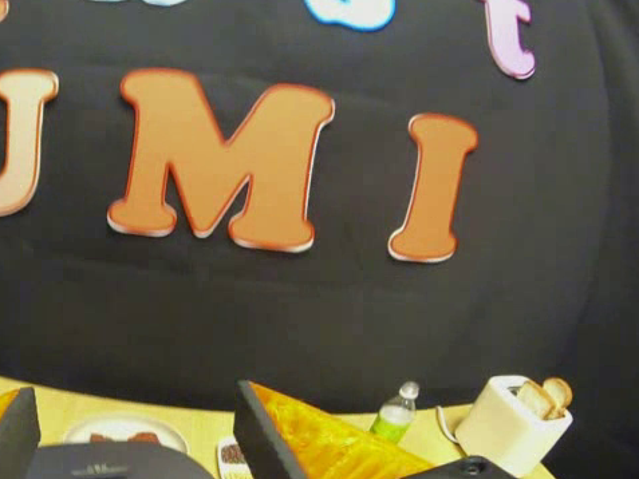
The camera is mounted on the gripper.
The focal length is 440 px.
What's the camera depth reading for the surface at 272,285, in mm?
Around 799 mm.
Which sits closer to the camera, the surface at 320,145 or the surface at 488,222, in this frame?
The surface at 320,145.
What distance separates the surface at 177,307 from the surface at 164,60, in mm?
Around 516 mm.
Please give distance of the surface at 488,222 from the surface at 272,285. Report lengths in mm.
Around 496 mm.
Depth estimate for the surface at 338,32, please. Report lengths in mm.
Around 724 mm.
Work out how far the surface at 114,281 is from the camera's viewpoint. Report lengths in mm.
Around 726 mm.
